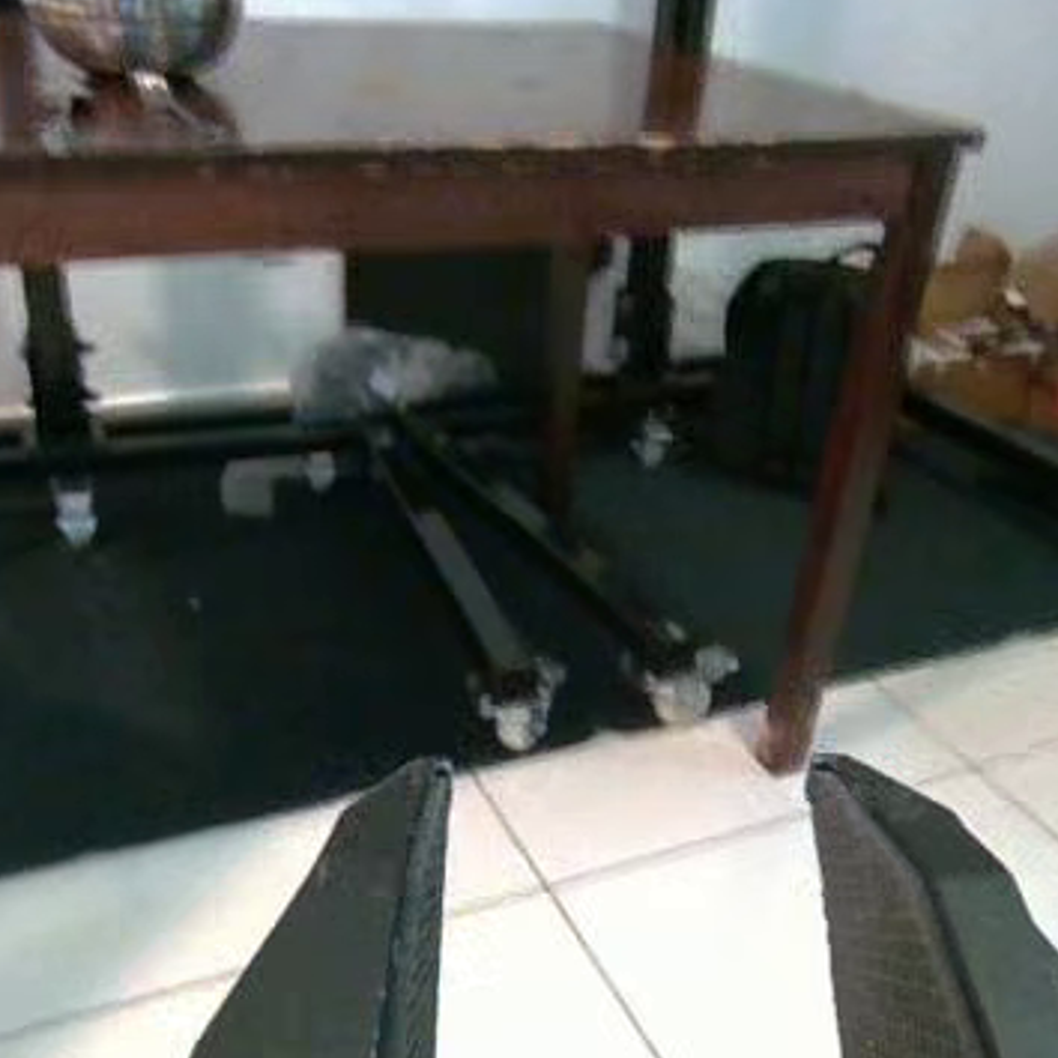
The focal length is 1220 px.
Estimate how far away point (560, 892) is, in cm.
107.4
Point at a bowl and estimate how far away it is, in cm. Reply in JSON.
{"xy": [115, 22], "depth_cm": 82.7}
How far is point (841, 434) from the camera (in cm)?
104.5
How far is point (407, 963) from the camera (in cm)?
8.2
